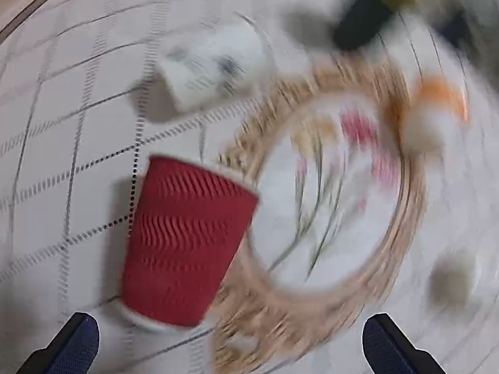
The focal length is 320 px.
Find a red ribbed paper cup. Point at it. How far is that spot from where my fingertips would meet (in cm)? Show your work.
Where the fingertips would meet: at (231, 312), depth: about 12.9 cm
Red ribbed paper cup: at (193, 215), depth: about 19.6 cm
Ahead = object depth - fingertip depth = 19.6 - 12.9 = 6.7 cm
Right of the fingertips: about -2.3 cm
Down from the fingertips: about -4.2 cm
Straight-line distance = sqrt(ahead^2 + right^2 + down^2) = sqrt(6.7^2 + (-2.3)^2 + (-4.2)^2) = 8.2 cm
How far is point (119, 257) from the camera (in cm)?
25.8
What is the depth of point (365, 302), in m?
0.291
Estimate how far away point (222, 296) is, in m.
0.268
